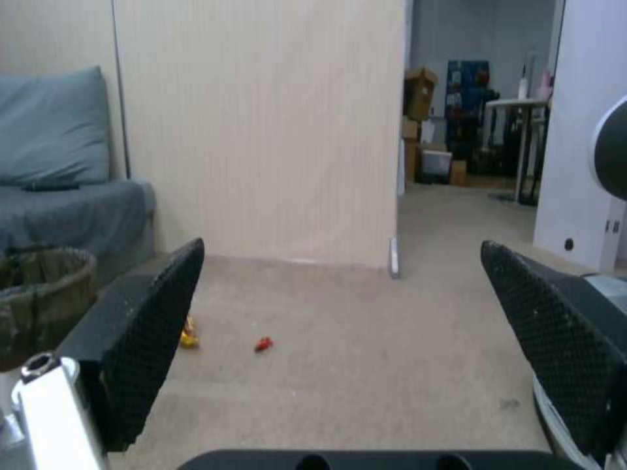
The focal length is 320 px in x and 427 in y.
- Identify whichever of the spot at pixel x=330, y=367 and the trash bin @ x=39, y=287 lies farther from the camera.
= spot at pixel x=330, y=367
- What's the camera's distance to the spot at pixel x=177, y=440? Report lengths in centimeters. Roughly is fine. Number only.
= 63
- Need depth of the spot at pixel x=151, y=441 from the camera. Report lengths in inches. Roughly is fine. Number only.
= 25
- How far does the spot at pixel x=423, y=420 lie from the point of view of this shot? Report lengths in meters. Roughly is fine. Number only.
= 0.68
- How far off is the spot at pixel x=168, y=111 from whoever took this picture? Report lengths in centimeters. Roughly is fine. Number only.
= 156
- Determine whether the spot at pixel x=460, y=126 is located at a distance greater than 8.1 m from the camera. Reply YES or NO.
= NO
